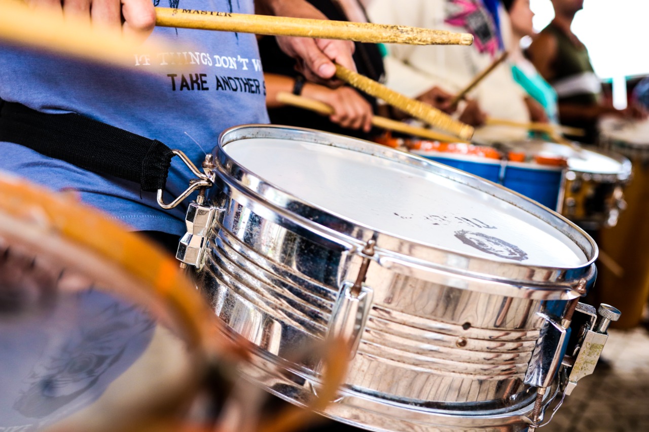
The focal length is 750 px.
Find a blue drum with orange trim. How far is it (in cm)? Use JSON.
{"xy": [503, 167], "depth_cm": 100.5}
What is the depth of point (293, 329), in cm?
57.1
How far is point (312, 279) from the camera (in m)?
0.566
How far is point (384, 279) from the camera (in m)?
0.555
